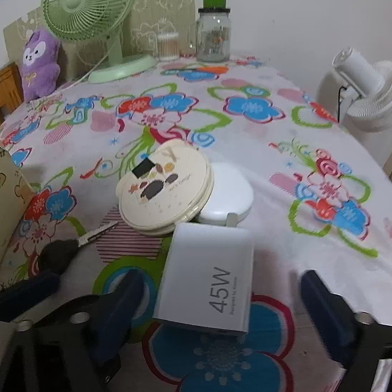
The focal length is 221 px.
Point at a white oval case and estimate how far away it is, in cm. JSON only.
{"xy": [228, 197], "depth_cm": 14.3}
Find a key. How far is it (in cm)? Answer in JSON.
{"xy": [68, 248], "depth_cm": 13.2}
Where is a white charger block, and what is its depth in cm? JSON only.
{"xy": [207, 276], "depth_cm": 10.4}
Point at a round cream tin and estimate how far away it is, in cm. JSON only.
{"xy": [164, 190], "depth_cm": 14.2}
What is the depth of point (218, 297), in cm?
9.7
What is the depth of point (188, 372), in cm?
9.4
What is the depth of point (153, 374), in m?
0.092
